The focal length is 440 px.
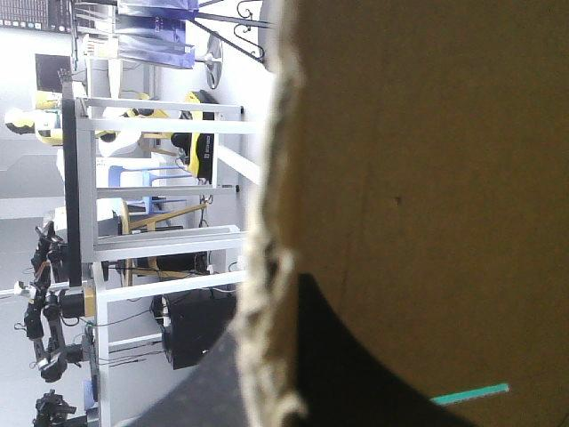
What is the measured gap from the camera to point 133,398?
107.02 inches

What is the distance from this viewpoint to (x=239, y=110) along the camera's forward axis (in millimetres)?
3102

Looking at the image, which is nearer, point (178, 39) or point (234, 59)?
point (178, 39)

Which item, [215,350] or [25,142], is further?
[25,142]

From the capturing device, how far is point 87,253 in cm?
191.5

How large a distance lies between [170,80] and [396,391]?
497.8cm

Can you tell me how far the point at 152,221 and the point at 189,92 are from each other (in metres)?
1.106

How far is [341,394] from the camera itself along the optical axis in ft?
0.214

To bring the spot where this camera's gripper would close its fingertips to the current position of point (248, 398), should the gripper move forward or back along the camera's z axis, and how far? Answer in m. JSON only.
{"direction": "back", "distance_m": 0.055}

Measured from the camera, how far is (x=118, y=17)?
7.067 ft

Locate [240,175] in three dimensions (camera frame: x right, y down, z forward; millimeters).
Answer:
(-300, -117, 3230)

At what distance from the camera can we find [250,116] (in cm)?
291.4

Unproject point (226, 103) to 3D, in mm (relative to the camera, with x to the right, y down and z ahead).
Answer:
(-418, -670, 3345)

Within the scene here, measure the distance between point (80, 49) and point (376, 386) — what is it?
2.957 m

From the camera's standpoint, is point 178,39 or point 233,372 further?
point 178,39

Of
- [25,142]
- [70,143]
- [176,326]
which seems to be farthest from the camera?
[25,142]

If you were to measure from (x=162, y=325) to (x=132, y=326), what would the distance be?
0.456 meters

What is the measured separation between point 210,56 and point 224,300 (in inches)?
79.43

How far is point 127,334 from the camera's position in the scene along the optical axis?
8.861 feet

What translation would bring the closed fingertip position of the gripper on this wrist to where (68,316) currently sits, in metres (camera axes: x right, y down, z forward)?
(-0.919, 0.508, 1.799)

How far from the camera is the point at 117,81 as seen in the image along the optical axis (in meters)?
3.426

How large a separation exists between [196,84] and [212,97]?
0.372 meters

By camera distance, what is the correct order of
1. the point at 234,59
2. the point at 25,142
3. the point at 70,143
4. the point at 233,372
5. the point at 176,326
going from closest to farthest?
the point at 233,372 < the point at 70,143 < the point at 176,326 < the point at 234,59 < the point at 25,142

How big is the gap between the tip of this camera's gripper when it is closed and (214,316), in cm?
235.4

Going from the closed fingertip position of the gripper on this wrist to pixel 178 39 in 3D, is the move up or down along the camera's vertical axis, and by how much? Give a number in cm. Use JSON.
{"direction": "up", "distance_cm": 80.6}

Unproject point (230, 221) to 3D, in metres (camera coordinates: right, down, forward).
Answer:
(-0.387, 0.226, 3.363)

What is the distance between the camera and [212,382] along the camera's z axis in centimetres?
7.0
